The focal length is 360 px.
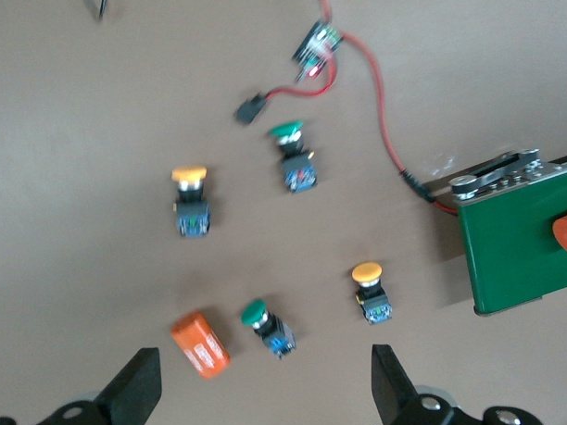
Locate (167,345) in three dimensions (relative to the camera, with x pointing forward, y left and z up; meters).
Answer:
(0.496, 0.161, -0.185)

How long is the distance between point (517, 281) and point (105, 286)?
518 mm

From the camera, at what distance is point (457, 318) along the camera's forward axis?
0.519m

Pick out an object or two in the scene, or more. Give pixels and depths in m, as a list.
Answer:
- green button (267,324): 0.465 m
- yellow-capped button (371,290): 0.466 m

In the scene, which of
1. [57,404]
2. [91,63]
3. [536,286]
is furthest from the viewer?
[57,404]

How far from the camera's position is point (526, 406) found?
571mm

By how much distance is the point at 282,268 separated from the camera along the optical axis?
0.479m

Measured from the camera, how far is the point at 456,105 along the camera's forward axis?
0.438 meters

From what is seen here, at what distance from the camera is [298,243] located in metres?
0.472

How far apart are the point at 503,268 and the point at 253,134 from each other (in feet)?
1.119

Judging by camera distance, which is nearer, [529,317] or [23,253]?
[23,253]

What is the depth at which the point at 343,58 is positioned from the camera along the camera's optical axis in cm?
41.5

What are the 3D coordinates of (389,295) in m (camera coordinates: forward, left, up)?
(0.501, -0.150, -0.118)

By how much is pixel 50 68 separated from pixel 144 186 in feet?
0.518

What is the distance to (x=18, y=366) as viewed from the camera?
485 mm

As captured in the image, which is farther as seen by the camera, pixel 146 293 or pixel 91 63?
pixel 146 293

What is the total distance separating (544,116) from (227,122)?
399 millimetres

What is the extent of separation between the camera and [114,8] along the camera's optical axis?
386 millimetres
